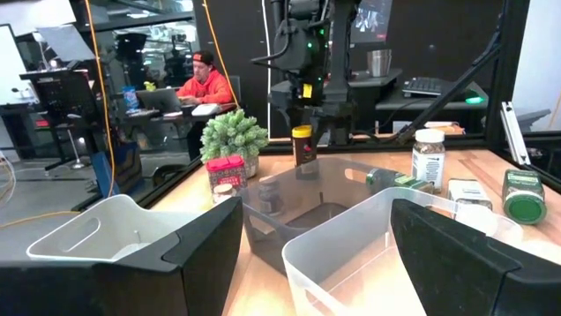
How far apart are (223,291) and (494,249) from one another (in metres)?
0.073

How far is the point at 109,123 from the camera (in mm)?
2251

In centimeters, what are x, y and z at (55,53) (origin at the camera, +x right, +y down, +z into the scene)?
(-250.9, -116.3, 319.3)

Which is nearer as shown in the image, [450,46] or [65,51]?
[450,46]

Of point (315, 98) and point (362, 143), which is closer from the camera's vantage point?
point (315, 98)

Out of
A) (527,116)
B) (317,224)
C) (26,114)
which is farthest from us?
(26,114)

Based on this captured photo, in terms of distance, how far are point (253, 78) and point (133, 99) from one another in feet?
4.214

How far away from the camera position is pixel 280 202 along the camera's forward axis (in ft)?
1.415

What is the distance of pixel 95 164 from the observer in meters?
2.589

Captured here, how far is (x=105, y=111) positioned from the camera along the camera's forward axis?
2185 mm

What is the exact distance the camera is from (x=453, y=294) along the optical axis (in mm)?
70

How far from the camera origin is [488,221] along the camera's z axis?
0.288 m

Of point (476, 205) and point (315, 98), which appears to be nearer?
point (476, 205)

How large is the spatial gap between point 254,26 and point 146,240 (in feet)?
10.115

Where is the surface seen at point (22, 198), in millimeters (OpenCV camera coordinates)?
(-2656, 414, 2943)

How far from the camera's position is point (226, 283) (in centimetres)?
8.8

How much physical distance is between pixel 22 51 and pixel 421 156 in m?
4.463

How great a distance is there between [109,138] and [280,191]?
2313 mm

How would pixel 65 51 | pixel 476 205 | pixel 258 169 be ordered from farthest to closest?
pixel 65 51 → pixel 258 169 → pixel 476 205

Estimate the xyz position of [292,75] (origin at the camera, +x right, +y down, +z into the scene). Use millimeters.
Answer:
(20, -140, 487)

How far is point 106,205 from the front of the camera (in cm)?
39.1

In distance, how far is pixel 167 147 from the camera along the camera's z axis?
3.762 m

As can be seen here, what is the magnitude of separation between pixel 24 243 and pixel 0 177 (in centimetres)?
215.0
